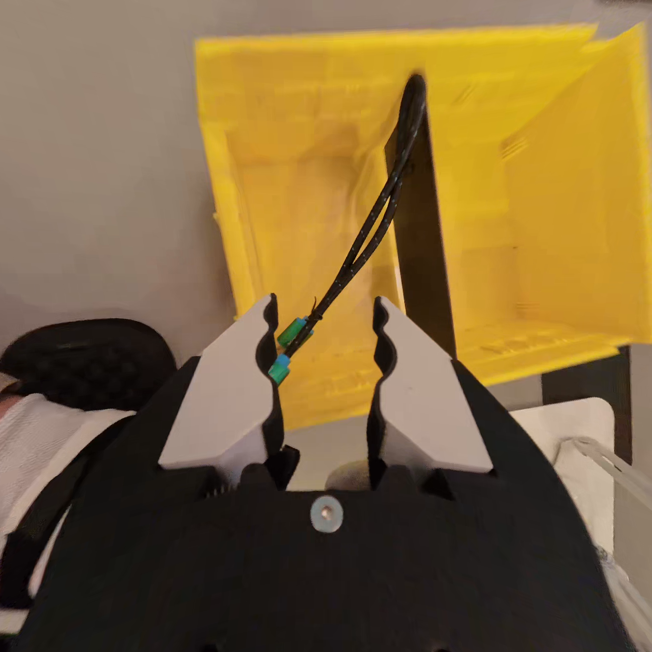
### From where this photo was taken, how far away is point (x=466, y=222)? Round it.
28 cm

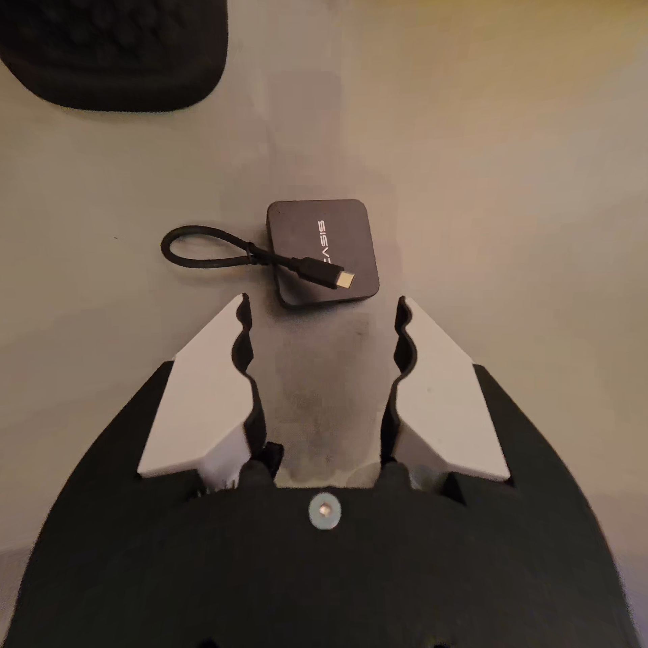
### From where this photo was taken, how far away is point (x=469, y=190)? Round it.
19 cm

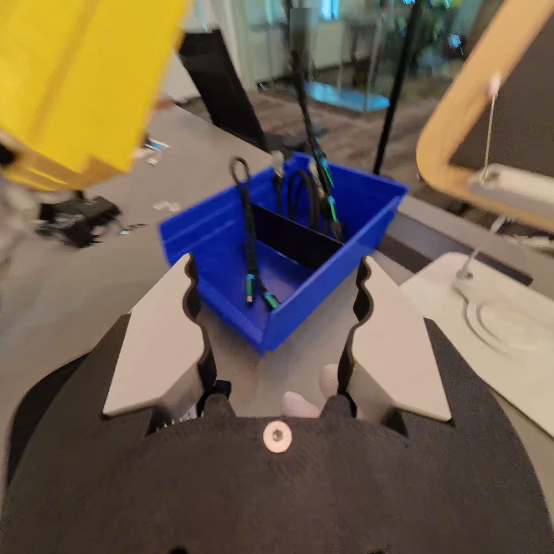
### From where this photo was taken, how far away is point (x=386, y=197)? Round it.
35 cm

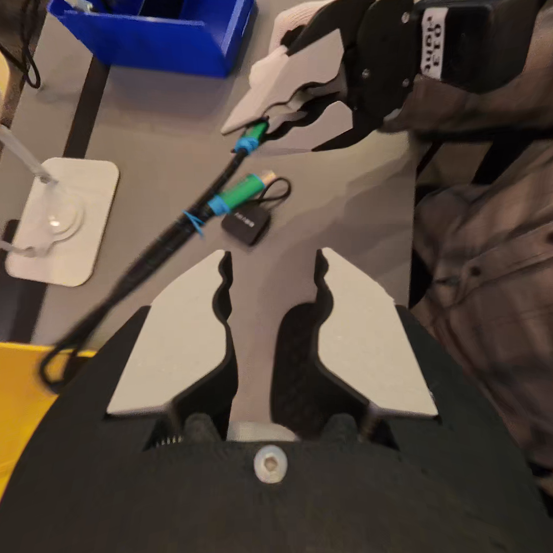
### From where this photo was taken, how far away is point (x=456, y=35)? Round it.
17 cm

